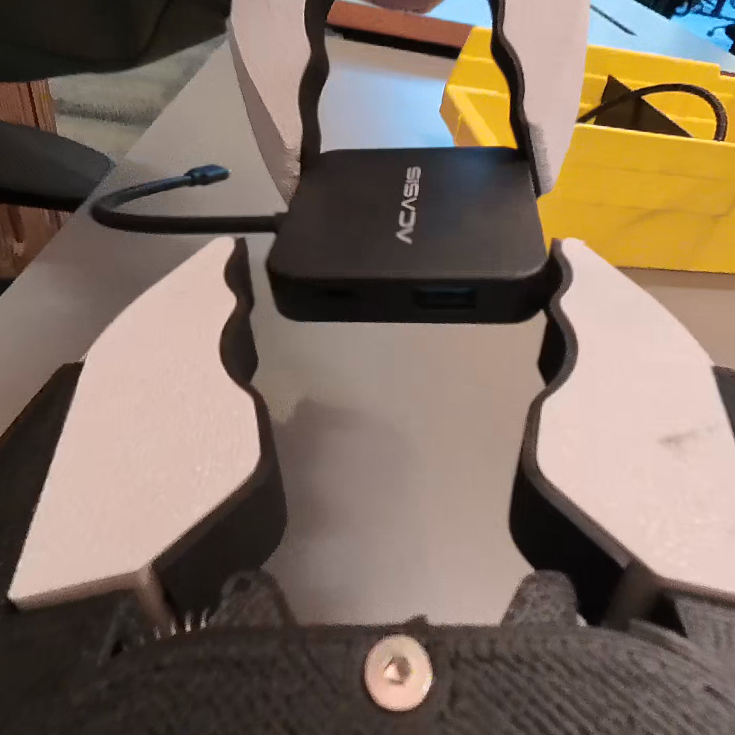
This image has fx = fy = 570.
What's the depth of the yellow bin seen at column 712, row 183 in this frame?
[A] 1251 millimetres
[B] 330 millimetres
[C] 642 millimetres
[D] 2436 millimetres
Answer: B
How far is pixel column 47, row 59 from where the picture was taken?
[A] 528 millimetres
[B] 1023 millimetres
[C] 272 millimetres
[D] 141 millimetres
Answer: C
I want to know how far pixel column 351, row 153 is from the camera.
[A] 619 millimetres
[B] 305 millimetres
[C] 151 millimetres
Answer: C
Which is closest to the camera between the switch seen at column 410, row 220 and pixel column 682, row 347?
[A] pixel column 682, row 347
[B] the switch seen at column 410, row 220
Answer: A
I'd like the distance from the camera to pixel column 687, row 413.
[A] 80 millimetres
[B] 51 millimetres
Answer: A
